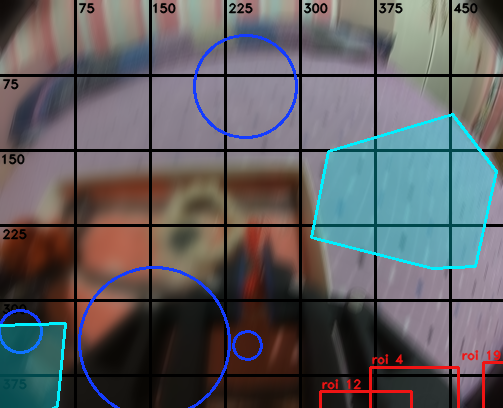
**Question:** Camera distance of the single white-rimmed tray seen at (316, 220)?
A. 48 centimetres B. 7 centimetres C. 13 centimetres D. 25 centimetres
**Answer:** C

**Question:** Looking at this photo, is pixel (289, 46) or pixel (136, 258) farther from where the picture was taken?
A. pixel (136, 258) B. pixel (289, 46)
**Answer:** B

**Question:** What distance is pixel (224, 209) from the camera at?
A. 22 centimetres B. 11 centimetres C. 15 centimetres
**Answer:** C

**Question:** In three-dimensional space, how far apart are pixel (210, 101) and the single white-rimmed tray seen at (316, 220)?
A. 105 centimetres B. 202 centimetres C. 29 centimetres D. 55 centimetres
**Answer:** C

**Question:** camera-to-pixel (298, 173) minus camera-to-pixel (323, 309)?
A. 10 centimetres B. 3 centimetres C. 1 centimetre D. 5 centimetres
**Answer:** A

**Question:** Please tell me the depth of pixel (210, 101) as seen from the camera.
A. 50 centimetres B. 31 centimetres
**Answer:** B

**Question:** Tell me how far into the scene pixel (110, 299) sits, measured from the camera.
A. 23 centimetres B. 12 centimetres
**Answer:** B

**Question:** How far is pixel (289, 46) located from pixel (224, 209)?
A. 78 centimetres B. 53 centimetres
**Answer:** A

